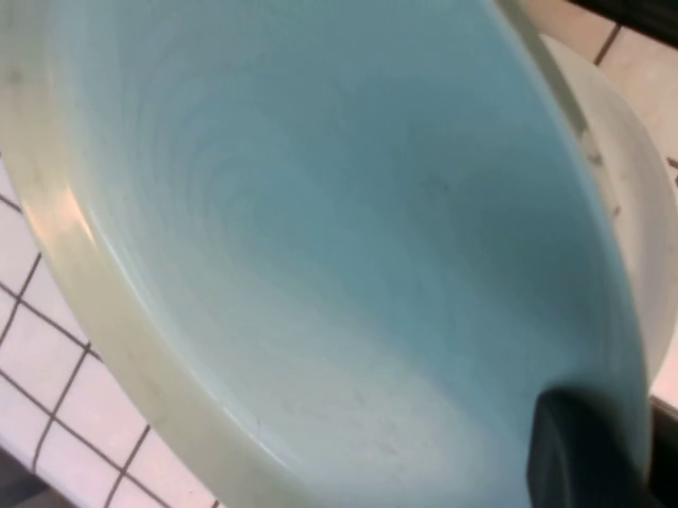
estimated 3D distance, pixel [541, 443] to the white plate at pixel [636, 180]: 166 millimetres
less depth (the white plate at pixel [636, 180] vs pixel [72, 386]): the white plate at pixel [636, 180]
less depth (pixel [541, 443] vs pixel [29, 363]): pixel [541, 443]
